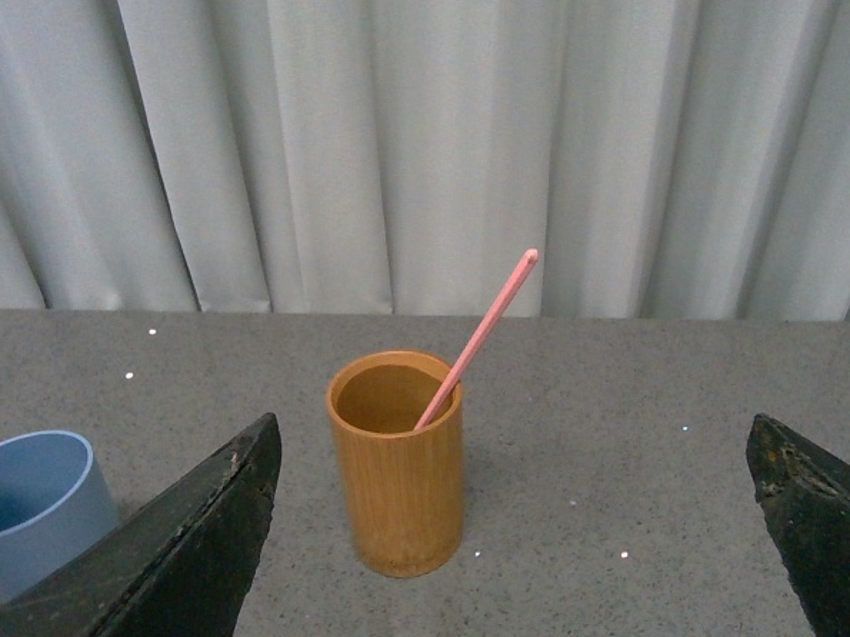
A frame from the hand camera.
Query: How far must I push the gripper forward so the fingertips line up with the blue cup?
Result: around 0.126m
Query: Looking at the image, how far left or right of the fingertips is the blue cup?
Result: left: 0.219m
